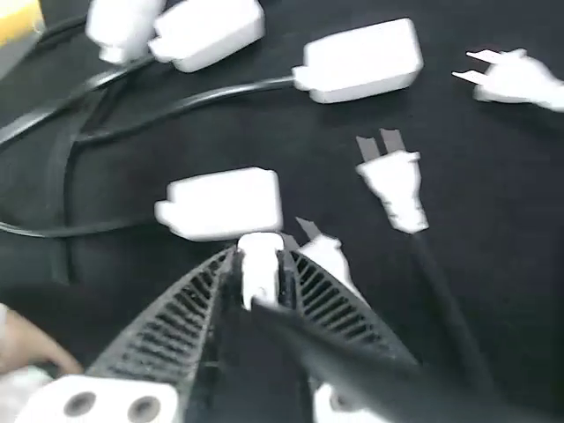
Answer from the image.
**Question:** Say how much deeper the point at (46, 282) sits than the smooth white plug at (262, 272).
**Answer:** Approximately 3.8 inches.

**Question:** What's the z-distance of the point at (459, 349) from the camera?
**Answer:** Approximately 7.5 inches.

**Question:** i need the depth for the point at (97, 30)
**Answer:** Approximately 8.4 inches.

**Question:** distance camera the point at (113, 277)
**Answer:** Approximately 8.4 inches.

